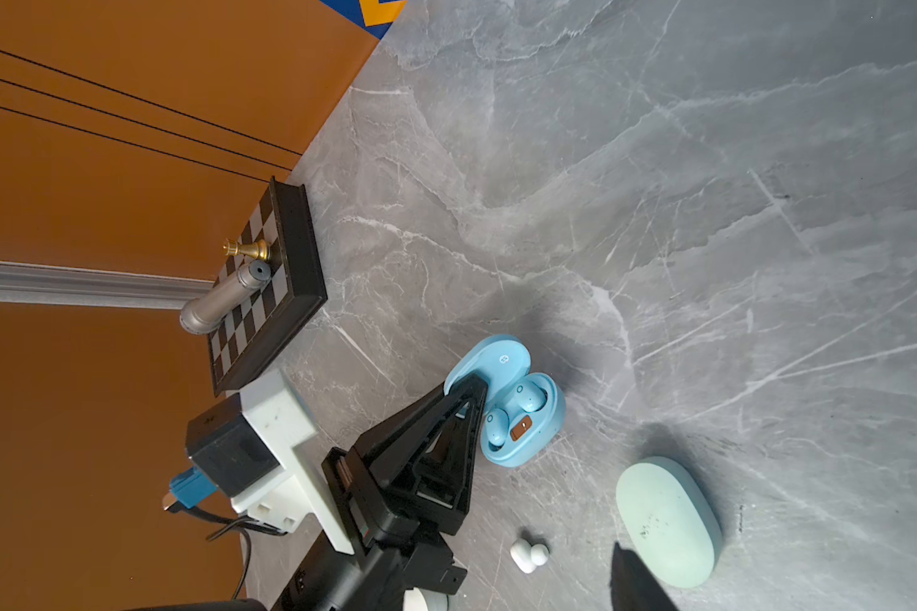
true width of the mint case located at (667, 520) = 4.3 centimeters
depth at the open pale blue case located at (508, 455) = 23.7 centimeters
